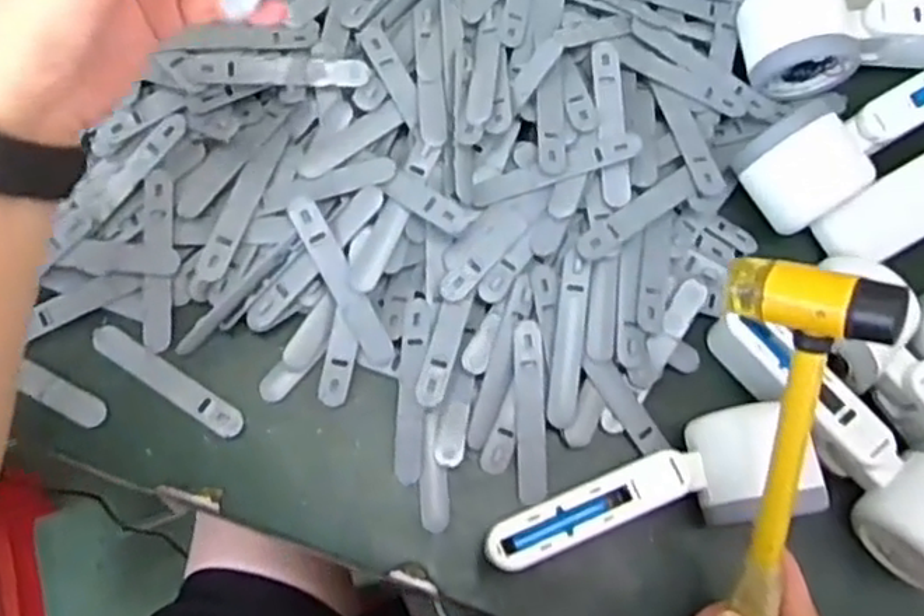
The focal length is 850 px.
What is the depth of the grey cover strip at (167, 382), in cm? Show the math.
Edges: (94, 329), (241, 432)
True size ≈ 9.4 cm
Apparent size = √((241 − 94)² + (432 − 329)²) = 179 px
Distance = focal length × true size / apparent size = 850 × 9.4 / 179 = 44.6 cm
